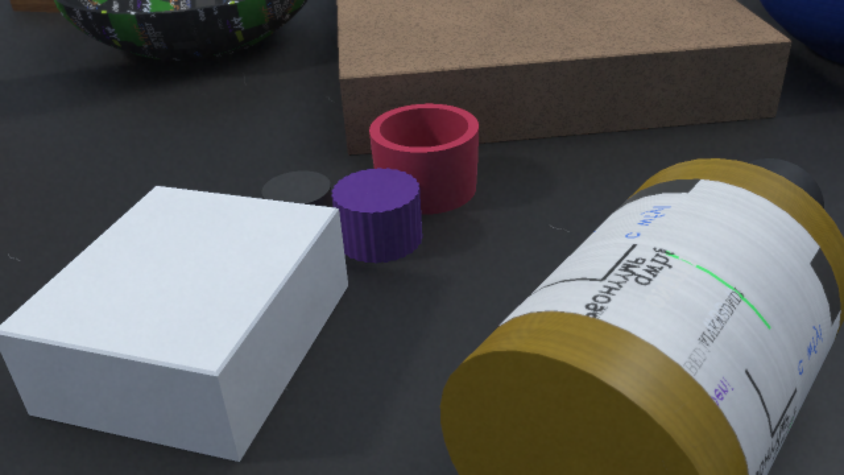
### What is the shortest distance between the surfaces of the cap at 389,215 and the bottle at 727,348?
0.08 metres

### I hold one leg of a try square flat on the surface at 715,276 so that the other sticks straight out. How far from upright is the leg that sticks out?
21°

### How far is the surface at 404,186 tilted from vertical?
90°

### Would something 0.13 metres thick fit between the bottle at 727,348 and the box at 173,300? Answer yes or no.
no

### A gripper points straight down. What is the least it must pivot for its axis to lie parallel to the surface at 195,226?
90°

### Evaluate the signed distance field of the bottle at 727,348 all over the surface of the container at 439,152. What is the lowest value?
0.08 metres

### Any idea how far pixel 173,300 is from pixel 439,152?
0.12 metres

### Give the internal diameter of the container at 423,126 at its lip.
0.04 metres

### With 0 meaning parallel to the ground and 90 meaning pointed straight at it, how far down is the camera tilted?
34°

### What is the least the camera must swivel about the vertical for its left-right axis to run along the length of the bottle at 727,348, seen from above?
53°

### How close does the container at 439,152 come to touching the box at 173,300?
0.05 metres

